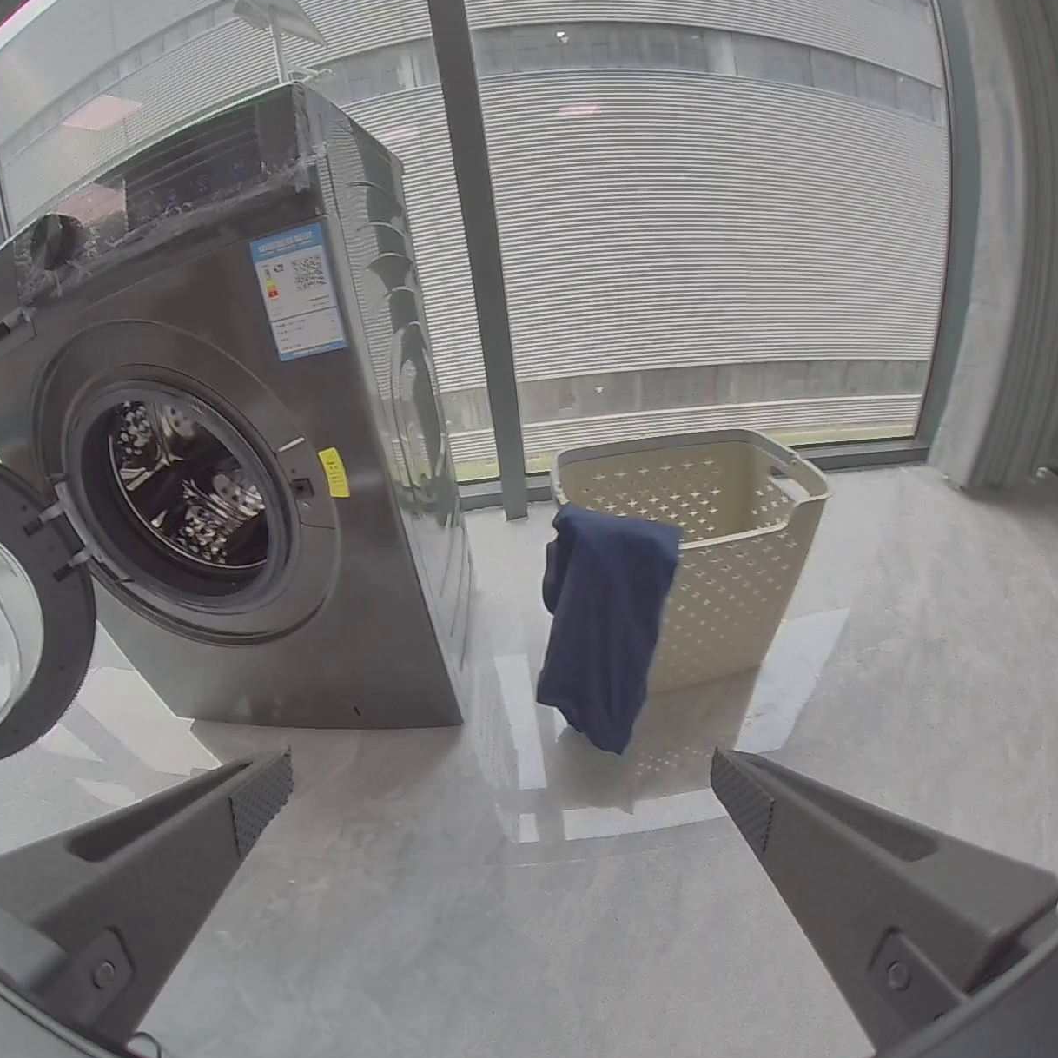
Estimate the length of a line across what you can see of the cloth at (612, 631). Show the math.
Physical size ≈ 12.6 cm
Opposite edges: (554, 618), (656, 642)
Apparent size = √((656 - 554)² + (642 - 618)²) = 105 px
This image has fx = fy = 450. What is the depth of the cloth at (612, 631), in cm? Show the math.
Distance = focal length · physical size / apparent size = 450 · 12.6 / 105 = 54.0 cm
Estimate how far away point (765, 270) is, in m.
0.988
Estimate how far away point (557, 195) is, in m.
0.918
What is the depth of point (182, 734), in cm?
72.4
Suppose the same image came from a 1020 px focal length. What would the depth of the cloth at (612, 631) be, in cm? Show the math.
Distance = focal length · physical size / apparent size = 1020 · 12.6 / 105 = 122.4 cm
